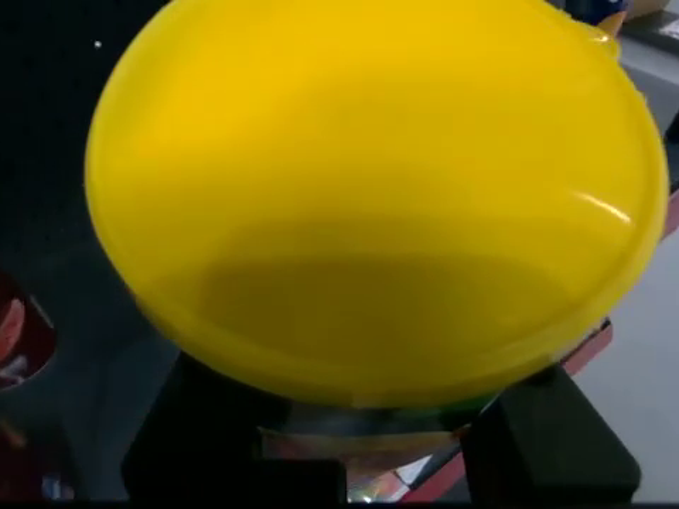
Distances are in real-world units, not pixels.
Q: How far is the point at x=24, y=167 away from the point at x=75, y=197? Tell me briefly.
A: Looks like 4.7 centimetres.
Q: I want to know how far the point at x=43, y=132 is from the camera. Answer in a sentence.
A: That's 36.9 centimetres.
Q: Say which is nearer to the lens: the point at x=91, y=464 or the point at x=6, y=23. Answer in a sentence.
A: The point at x=91, y=464 is nearer the lens.
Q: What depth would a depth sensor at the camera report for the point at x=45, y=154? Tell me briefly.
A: 37.8 centimetres from the camera.
